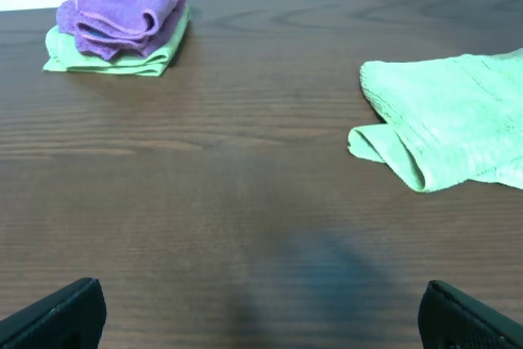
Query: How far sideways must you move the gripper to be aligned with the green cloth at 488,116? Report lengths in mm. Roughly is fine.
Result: 224 mm right
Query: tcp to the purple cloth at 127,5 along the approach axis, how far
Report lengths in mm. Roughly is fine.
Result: 334 mm
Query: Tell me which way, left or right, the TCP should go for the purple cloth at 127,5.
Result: left
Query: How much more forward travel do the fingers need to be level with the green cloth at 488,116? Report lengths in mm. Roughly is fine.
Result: 252 mm
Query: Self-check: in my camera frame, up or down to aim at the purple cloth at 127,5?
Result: up
